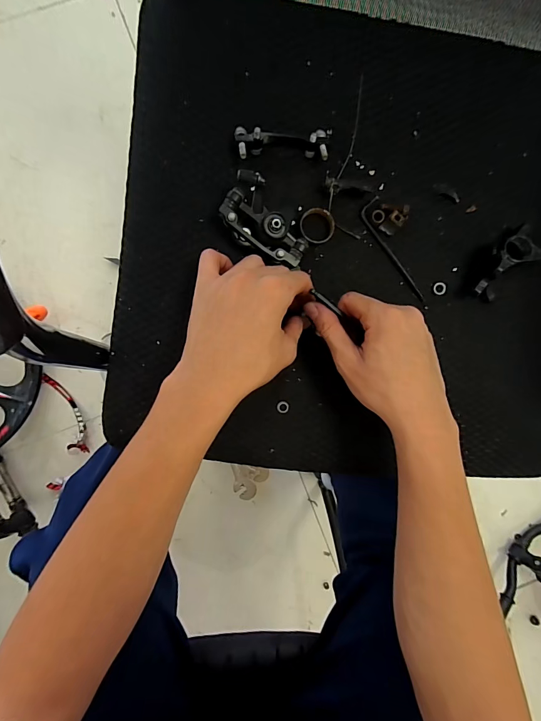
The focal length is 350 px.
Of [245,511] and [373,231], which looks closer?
[373,231]

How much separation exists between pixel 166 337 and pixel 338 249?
18.5cm

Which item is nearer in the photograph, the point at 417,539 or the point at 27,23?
the point at 417,539

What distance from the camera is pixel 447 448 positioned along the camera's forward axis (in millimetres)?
263

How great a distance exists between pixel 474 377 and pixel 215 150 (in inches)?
13.01

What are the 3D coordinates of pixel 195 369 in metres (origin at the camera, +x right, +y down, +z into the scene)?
(-0.053, 0.006, 0.250)

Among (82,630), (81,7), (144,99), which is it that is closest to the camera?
(82,630)

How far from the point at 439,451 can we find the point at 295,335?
0.143m

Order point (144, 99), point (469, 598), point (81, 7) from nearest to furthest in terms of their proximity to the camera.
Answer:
point (469, 598)
point (144, 99)
point (81, 7)

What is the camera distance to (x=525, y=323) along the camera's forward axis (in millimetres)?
351

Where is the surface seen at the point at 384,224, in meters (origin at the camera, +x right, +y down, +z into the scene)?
(0.110, -0.131, 0.339)

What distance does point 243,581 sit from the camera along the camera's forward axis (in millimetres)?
828

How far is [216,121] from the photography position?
12.60 inches

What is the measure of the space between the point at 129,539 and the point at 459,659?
24.2 centimetres

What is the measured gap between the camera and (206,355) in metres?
0.251

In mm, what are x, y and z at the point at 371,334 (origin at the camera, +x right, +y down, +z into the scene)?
(78, -20, 272)

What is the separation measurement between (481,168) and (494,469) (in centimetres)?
30.2

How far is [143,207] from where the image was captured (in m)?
0.324

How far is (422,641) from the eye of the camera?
257 mm

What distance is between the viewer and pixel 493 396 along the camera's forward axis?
35.5 cm

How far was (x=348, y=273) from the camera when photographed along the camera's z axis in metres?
0.348

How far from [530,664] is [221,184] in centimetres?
132.9

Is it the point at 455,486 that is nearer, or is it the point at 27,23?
the point at 455,486
